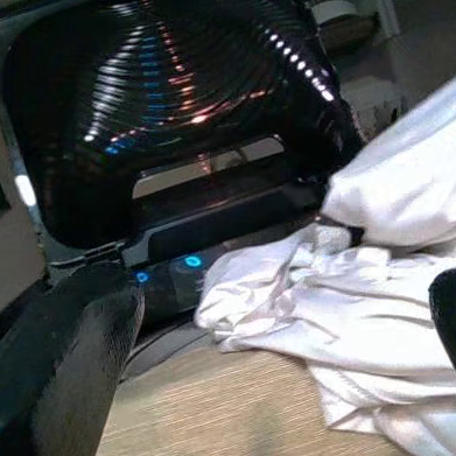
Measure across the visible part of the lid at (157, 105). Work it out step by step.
Real size ≈ 45.8 cm
Edges: (13, 153), (323, 52)
Size in the image = sqrt((323 - 13)^2 + (153 - 52)^2) = 326 px
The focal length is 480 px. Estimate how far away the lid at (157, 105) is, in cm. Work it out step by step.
Depth = focal length * real size / size in the image = 480 * 45.8 / 326 = 67.4 cm
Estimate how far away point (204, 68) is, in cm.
65.9
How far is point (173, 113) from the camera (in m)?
0.645
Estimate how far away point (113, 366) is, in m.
0.090
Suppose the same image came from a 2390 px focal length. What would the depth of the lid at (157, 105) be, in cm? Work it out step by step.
Depth = focal length * real size / size in the image = 2390 * 45.8 / 326 = 335.8 cm
